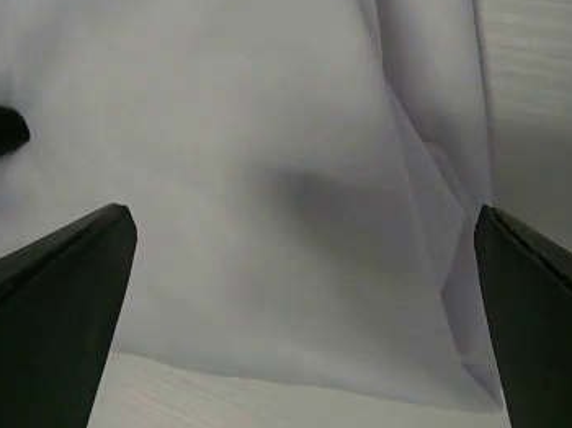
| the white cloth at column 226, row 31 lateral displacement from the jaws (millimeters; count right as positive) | -30 |
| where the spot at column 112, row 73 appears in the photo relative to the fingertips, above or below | above |
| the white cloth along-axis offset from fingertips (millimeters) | 88 |
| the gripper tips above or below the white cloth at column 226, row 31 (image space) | below |
